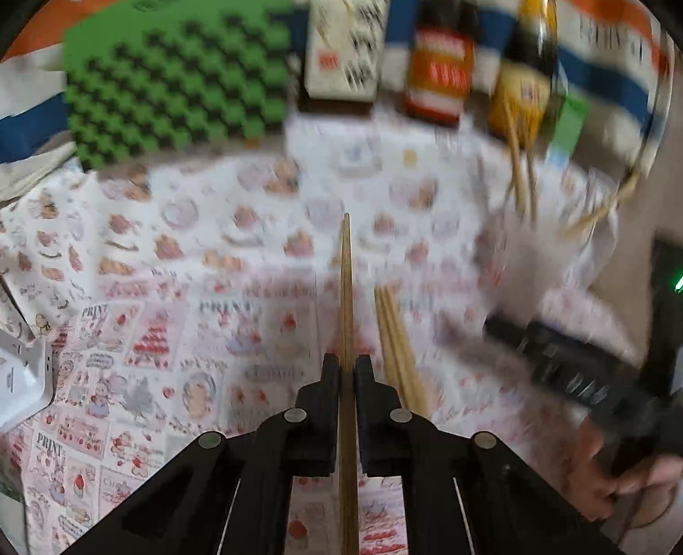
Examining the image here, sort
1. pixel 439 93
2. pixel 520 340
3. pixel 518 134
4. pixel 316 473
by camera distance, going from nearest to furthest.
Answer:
pixel 316 473
pixel 520 340
pixel 439 93
pixel 518 134

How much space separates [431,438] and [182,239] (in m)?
0.26

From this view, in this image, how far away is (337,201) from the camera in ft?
0.80

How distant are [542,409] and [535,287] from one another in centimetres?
13.0

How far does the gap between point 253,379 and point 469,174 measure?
0.889 ft

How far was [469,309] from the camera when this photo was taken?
0.27 meters

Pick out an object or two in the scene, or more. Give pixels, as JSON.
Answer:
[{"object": "single wooden chopstick", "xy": [345, 278]}]

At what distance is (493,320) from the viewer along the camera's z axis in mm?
170

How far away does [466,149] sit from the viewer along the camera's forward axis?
0.725 ft

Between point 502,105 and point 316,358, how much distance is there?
322mm

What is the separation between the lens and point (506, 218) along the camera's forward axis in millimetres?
251

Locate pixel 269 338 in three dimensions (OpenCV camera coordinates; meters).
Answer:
(-0.060, 0.050, 0.221)

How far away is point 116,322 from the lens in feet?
0.68

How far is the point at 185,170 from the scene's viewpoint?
0.19m

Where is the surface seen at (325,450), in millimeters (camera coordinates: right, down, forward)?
(-4, 47, 65)

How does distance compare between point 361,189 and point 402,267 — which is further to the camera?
point 402,267

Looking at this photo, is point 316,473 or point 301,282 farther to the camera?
point 301,282

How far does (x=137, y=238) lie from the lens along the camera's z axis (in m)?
0.21
